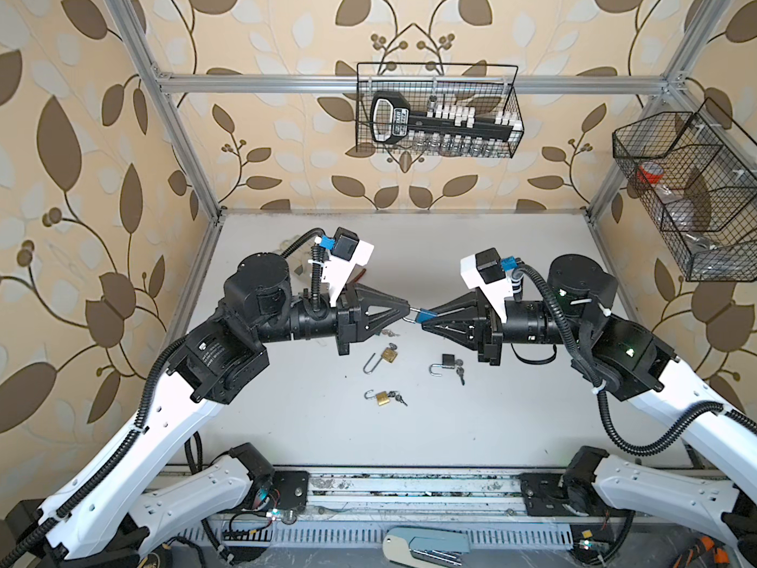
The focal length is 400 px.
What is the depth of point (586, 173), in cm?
114.9
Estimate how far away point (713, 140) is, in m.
0.781
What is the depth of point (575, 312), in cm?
46.1
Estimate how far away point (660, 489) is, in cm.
54.8
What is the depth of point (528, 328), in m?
0.500
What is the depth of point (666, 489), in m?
0.543
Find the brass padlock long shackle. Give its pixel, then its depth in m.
(389, 353), 0.933 m
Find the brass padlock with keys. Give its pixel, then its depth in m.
(382, 398), 0.862 m
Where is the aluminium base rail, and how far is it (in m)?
(335, 495), 0.766 m
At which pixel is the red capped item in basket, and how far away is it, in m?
(651, 172), 0.892 m
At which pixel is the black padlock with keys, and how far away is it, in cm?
(448, 360), 91.5 cm
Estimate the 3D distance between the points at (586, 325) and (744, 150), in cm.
60.8
